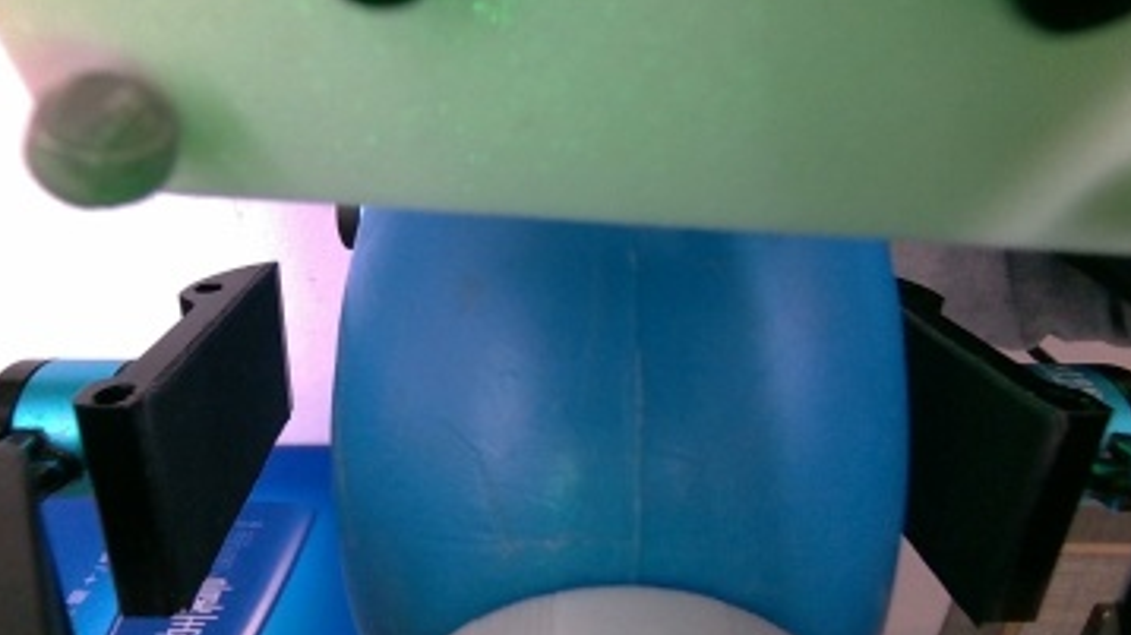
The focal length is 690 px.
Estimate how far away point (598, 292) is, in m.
0.061
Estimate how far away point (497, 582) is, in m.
0.060
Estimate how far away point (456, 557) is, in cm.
6.0
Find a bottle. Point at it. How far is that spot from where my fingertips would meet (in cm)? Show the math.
Where the fingertips would meet: at (549, 326), depth ≈ 11.2 cm
Bottle: at (623, 447), depth ≈ 6.0 cm
Ahead = object depth - fingertip depth = 6.0 - 11.2 = -5.2 cm
Right of the fingertips ≈ 0.2 cm
Down from the fingertips ≈ 0.7 cm
Distance = sqrt(ahead^2 + right^2 + down^2) = sqrt((-5.2)^2 + 0.2^2 + 0.7^2) = 5.3 cm
